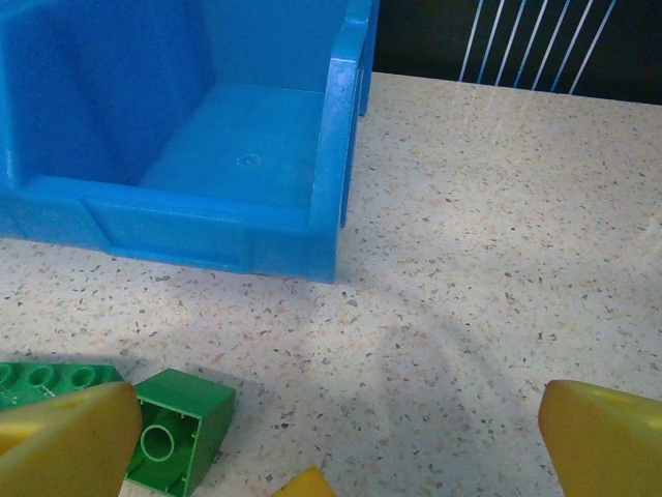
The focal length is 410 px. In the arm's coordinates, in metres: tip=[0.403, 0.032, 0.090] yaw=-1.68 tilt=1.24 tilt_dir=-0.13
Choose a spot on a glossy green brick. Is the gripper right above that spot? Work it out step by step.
Glossy green brick: at (181, 430)
Going straight down, the gripper lands at: (330, 467)
Offset right in the image ≈ -0.053 m
Offset up in the image ≈ 0.015 m
Image right, in the arm's axes = (cos(yaw), sin(yaw)) = (cos(-1.68), sin(-1.68)) = (-0.109, -0.994)
Image up, in the arm's axes = (-sin(yaw), cos(yaw)) = (0.994, -0.109)
Move = offset right × image right + offset up × image up = -0.053 × (-0.109, -0.994) + 0.015 × (0.994, -0.109) = (0.021, 0.051) m
Target = tip + move = (0.403, 0.032) + (0.021, 0.051) = (0.424, 0.083) m
Distance to move = √(0.021² + 0.051²) = 0.055 m
Lined up (within 0.02 m)? 0.055 ≥ 0.02, so no
